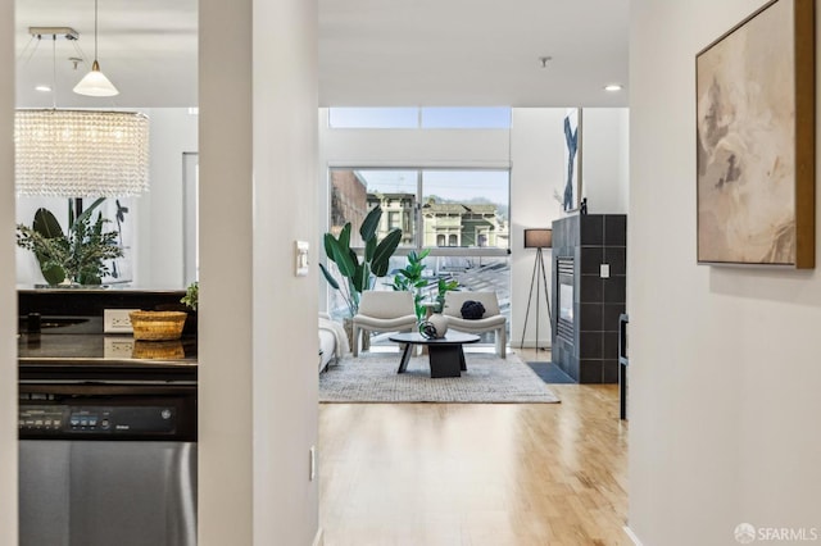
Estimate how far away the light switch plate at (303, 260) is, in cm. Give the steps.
Edge pixels: (302, 240), (301, 276)
Real size ≈ 11.9 cm
Size in pixels = √((302 − 301)² + (276 − 240)²) = 36 px
Focal length ≈ 760 px
Distance from the camera = focal length × real size ÷ size in pixels = 760 × 11.9 ÷ 36 = 251.2 cm
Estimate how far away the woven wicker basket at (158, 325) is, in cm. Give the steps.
Edge pixels: (129, 316), (187, 317)
Real size ≈ 18.3 cm
Size in pixels = √((187 − 129)² + (317 − 316)²) = 58 px
Distance from the camera = focal length × real size ÷ size in pixels = 760 × 18.3 ÷ 58 = 239.8 cm
